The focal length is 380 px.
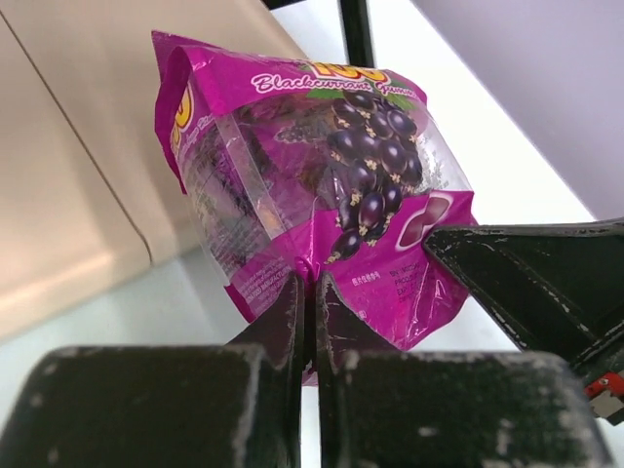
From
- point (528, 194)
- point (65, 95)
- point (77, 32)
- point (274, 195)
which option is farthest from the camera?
point (528, 194)

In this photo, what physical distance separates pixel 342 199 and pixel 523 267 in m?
0.090

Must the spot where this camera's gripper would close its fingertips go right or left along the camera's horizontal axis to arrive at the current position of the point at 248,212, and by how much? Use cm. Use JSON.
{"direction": "left", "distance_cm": 2.4}

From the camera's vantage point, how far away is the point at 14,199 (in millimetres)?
220

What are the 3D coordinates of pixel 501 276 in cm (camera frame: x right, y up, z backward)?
(8.5, -1.8, -17.4)

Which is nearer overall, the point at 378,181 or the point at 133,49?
the point at 378,181

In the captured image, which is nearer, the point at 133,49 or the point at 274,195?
the point at 274,195

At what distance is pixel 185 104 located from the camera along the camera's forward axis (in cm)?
16.0

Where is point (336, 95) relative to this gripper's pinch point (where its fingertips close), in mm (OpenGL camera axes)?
(11, 78, -11)

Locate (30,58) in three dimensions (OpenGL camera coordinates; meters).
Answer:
(-0.204, 0.128, -0.270)

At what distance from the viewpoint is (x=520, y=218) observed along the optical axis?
0.417 m

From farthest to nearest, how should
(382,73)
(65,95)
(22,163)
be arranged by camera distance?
(65,95) > (22,163) > (382,73)

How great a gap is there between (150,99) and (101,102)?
0.110ft

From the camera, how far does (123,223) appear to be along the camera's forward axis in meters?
0.235

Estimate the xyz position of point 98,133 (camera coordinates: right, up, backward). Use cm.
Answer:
(-14.9, 7.2, -26.0)

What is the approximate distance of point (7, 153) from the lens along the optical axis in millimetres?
232

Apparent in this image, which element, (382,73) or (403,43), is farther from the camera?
(403,43)

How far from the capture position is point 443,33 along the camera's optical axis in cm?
61.9

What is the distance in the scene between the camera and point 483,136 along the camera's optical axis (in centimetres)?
46.8

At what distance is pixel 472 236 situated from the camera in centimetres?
18.0

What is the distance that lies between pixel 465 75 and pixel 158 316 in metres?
0.505

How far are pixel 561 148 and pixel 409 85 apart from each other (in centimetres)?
45.3

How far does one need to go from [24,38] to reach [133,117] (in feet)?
0.321

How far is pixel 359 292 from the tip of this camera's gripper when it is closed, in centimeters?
2.6

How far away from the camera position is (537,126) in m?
0.547

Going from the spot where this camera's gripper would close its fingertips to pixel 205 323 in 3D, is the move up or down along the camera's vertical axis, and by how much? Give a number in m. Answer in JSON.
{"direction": "down", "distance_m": 0.039}

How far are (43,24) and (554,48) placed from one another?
1.901 ft
